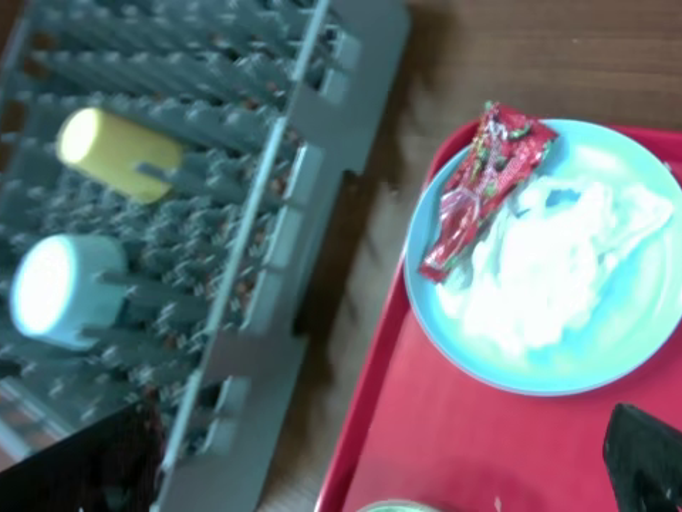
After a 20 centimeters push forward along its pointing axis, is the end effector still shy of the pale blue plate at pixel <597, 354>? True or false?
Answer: False
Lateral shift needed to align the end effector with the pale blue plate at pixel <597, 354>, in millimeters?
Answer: Right: 133 millimeters
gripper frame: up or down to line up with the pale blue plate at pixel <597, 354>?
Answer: Down
